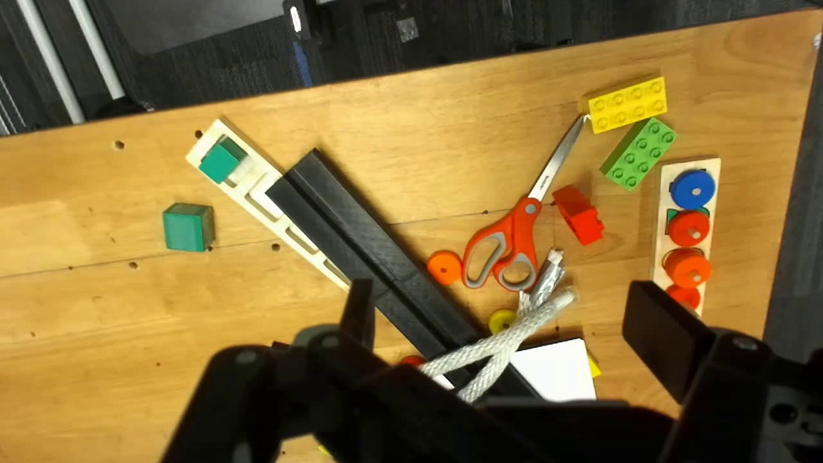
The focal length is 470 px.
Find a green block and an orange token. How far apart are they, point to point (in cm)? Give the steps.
Green block: at (186, 227), depth ≈ 45.7 cm
Orange token: at (444, 267), depth ≈ 49.2 cm
Offset across the image ≈ 25.5 cm
Depth offset = 49.2 - 45.7 = 3.5 cm
Distance = √(offset across the image² + depth offset²) = √(25.5² + 3.5²) = 25.7 cm
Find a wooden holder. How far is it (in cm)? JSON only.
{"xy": [662, 244], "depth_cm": 47.5}
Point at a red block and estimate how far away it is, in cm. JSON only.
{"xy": [578, 213], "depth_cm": 41.1}
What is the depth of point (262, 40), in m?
1.263
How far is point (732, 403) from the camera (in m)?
0.087
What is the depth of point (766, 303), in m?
0.516
